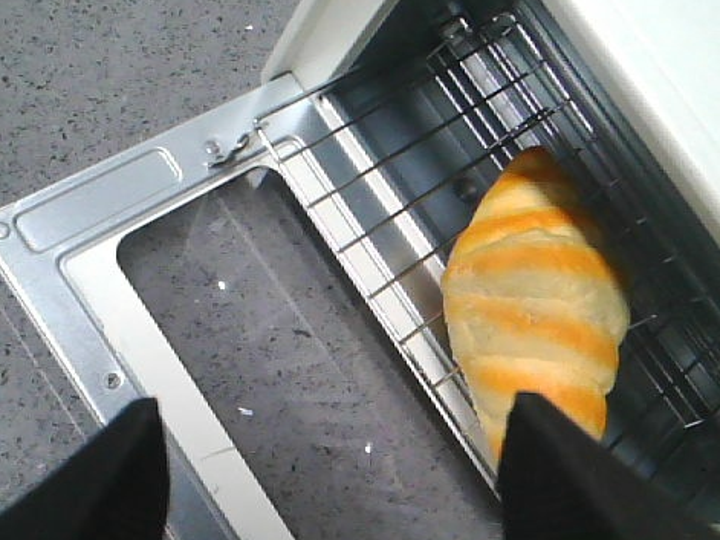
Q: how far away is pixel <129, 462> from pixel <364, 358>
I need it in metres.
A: 0.294 metres
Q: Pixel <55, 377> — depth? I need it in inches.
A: 12.7 inches
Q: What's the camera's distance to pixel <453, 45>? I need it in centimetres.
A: 40.8 centimetres
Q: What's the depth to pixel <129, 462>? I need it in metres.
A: 0.092 metres
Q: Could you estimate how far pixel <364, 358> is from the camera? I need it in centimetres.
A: 38.3 centimetres
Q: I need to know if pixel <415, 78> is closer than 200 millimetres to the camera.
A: no
